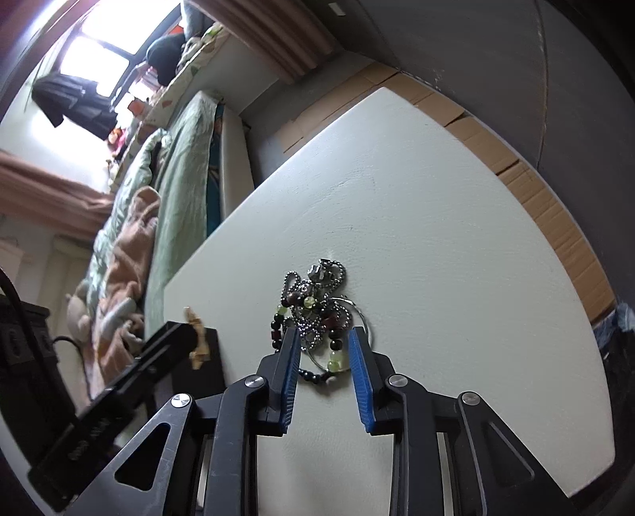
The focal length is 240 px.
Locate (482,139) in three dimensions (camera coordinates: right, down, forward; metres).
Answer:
(0.474, -0.396, 0.524)

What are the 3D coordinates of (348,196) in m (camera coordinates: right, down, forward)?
(0.021, -0.059, 0.182)

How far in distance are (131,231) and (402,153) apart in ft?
2.023

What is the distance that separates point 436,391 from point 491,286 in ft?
0.211

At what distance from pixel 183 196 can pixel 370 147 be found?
0.541m

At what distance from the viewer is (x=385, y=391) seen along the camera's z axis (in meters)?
0.071

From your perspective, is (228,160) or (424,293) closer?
(424,293)

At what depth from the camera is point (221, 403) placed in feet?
0.218

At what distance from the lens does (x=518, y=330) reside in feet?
0.305

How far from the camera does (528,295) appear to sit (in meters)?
0.093

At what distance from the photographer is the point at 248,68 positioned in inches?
42.65

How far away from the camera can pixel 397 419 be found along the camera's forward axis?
0.060m

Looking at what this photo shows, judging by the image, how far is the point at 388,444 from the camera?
11.7 cm

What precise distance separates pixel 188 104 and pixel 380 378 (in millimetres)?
1609

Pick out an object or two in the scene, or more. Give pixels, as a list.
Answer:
- tangled bead necklaces (317, 310)

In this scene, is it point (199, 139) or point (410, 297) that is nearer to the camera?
point (410, 297)

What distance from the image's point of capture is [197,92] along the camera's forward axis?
1.087 meters
